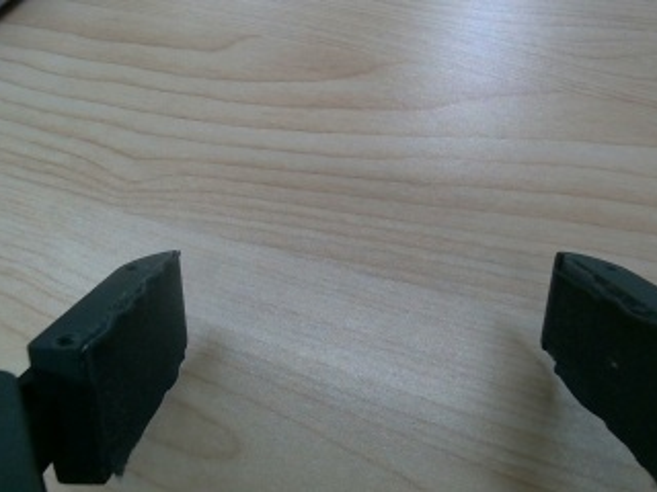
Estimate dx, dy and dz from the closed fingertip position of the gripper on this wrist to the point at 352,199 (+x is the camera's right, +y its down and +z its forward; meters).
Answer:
(-0.002, -0.022, 0.015)

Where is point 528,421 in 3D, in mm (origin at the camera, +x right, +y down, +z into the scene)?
(44, 38, 96)

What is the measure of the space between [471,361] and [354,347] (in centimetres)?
2.7

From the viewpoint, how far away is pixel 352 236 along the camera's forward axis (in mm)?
121

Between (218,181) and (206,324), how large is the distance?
44mm

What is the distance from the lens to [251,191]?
5.05 inches

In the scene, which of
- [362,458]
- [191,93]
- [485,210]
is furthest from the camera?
[191,93]

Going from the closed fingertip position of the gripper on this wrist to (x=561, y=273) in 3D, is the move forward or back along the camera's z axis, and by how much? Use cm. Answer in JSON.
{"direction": "back", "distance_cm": 2.9}

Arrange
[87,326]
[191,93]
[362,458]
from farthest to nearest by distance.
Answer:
[191,93] → [362,458] → [87,326]

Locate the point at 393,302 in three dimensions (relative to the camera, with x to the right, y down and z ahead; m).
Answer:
(0.016, 0.014, 0.111)

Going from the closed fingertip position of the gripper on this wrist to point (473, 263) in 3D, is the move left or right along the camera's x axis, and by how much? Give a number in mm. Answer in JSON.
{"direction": "right", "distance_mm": 29}

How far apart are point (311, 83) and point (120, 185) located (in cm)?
7.1

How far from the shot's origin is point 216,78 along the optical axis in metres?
0.15

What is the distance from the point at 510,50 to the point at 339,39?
6.3cm

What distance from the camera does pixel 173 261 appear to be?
8.7cm

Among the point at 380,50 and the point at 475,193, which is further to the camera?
the point at 380,50

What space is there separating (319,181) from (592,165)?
8.3 centimetres

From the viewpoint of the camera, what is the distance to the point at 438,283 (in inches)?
4.48

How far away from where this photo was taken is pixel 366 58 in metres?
0.16

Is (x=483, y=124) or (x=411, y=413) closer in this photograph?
(x=411, y=413)

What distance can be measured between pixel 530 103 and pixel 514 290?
0.07 meters

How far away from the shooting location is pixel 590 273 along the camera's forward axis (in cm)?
7.9

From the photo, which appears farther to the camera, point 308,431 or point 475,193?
point 475,193

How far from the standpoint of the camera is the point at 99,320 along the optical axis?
65mm

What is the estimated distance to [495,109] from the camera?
14.7 centimetres

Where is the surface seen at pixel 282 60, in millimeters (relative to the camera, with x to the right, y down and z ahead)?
(-16, -66, 159)

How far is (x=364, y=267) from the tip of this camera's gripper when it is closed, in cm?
0.5
